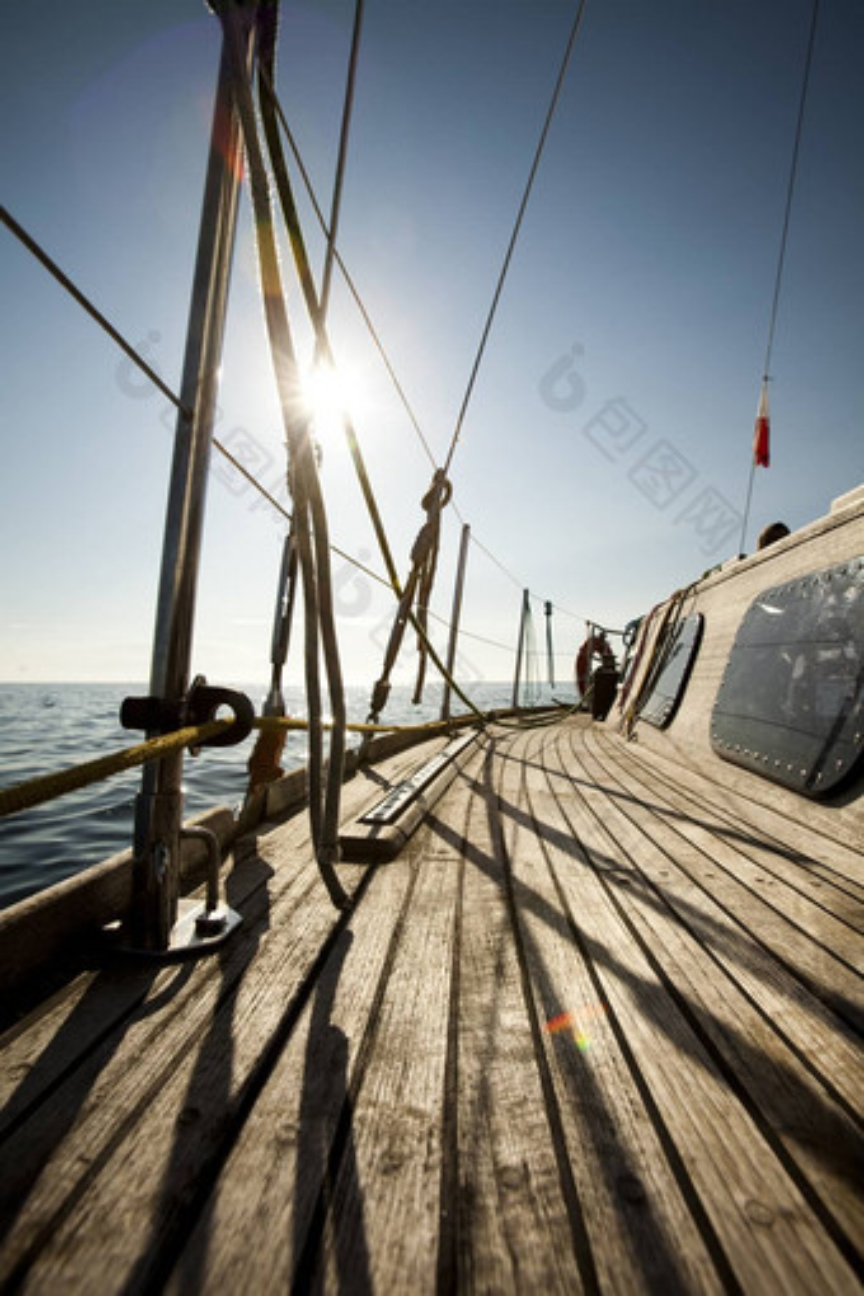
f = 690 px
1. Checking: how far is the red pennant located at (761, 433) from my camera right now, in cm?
roughly 314.6 cm
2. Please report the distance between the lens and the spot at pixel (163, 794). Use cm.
roughly 85.6 cm
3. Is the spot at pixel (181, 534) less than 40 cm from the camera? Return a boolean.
false
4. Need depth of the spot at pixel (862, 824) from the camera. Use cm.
roughly 115.4 cm
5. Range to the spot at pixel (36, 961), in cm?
roughly 81.4 cm
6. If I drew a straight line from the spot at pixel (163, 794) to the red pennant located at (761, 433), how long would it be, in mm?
roughly 3162 mm
